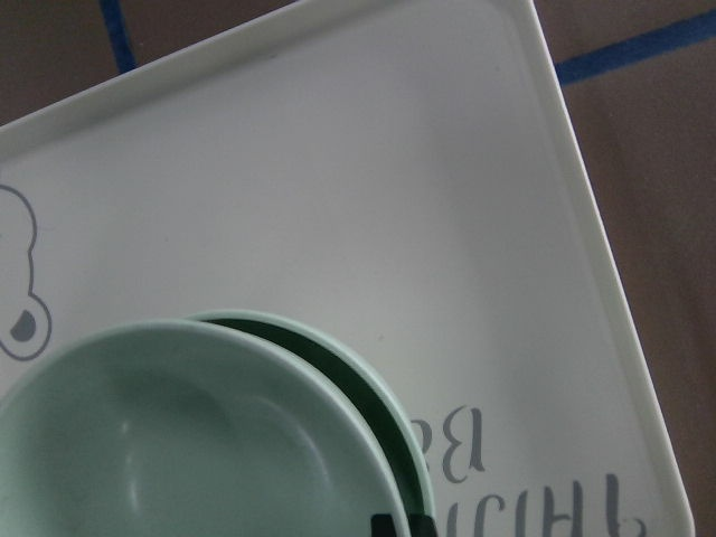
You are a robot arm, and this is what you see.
Answer this for the image: the spot at pixel (x=502, y=265) closer to the camera than the spot at pixel (x=212, y=335)?
=> no
The spot at pixel (x=15, y=498) or the spot at pixel (x=150, y=132): which one is farther away from the camera? Use a full sentence.
=> Ranking the spot at pixel (x=15, y=498) and the spot at pixel (x=150, y=132) by depth, the farther comes out as the spot at pixel (x=150, y=132).
The spot at pixel (x=404, y=360) is less than 110 millimetres from camera, true?
=> no
Is the spot at pixel (x=197, y=148) nearer the camera than the spot at pixel (x=215, y=462) is?
=> no
How far is the spot at pixel (x=404, y=360) to the spot at pixel (x=215, y=462)? Use a full sentence.
=> The distance from the spot at pixel (x=404, y=360) to the spot at pixel (x=215, y=462) is 84 millimetres.
